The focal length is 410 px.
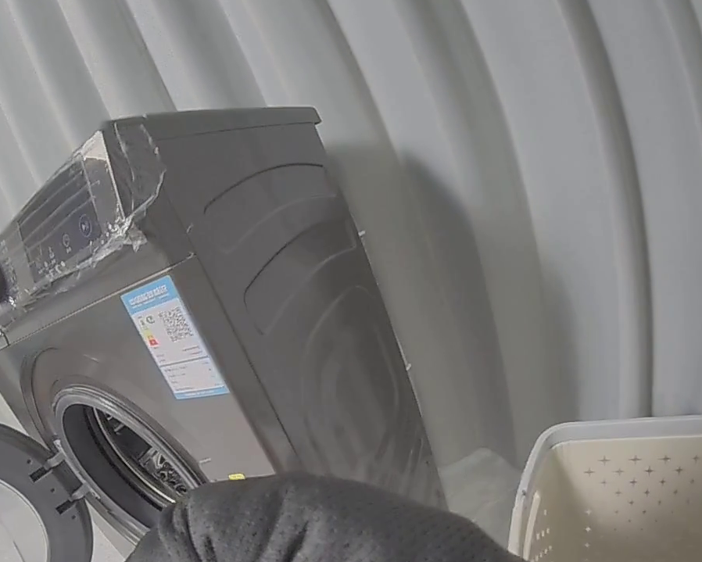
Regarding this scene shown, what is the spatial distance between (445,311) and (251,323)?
59.0 centimetres

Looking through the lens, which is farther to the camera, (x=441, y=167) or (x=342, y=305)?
(x=441, y=167)

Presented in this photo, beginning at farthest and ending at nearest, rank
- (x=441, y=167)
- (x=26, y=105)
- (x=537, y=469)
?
1. (x=26, y=105)
2. (x=441, y=167)
3. (x=537, y=469)

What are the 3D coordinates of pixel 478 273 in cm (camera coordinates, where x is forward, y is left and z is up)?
(74.0, -23.0, 1.6)

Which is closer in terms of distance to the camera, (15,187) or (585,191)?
(585,191)

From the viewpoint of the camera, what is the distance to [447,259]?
795mm

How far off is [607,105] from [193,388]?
0.718 meters

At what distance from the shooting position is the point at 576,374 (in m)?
0.806

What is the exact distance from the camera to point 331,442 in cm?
42.1

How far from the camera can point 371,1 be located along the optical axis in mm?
634

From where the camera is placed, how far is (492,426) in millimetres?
883

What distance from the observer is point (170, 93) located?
84.8cm

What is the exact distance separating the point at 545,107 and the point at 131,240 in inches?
26.05

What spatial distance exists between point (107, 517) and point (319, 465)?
1.684ft

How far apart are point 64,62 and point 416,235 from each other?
0.990 m

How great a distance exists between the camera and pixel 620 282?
667 millimetres

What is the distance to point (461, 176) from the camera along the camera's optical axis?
2.228 ft

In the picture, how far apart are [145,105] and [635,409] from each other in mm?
1247

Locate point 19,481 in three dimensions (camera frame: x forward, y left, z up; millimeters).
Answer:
(473, 540, -322)

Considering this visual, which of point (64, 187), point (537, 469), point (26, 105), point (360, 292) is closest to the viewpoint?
point (64, 187)

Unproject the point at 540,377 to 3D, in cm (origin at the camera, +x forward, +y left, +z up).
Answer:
(81.4, -40.2, -19.1)

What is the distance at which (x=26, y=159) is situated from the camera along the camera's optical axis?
95.2 cm

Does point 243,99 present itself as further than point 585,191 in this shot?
Yes
